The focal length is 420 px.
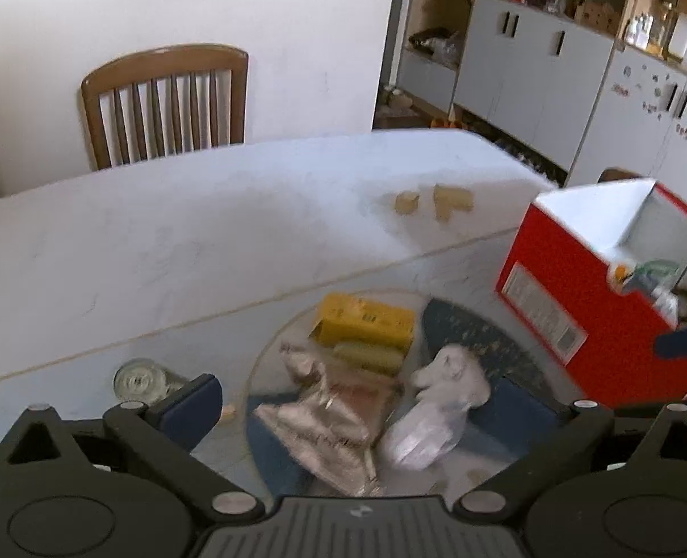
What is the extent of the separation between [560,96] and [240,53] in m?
1.761

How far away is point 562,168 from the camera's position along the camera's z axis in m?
2.089

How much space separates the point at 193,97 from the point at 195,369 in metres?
1.010

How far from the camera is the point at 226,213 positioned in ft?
1.519

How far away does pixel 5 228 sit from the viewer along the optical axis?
402 millimetres

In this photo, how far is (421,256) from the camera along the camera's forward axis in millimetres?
443

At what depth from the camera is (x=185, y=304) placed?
14.11 inches

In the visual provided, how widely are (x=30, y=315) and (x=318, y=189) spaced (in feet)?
1.185

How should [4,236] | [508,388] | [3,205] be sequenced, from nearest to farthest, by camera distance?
[508,388]
[4,236]
[3,205]

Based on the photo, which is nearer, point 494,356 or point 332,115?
point 494,356

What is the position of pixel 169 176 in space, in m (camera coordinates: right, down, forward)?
(-0.227, -0.133, 0.509)

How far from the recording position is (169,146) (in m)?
1.156

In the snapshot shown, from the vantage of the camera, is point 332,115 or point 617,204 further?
point 332,115

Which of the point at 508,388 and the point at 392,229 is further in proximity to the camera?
the point at 392,229

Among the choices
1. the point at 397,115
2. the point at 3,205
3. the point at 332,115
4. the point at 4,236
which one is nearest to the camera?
the point at 4,236

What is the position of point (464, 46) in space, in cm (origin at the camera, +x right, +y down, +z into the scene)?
(78.2, -152.9, 241.3)

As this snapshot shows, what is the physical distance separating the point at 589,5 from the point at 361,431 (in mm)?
2571

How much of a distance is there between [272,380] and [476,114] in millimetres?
2658

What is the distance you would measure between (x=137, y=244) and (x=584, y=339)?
44.0 cm

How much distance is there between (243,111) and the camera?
1.130 meters

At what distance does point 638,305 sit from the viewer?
0.864 feet

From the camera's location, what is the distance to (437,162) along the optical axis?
61.8 centimetres

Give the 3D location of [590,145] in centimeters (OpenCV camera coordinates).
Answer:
(128.9, -70.3, 187.1)
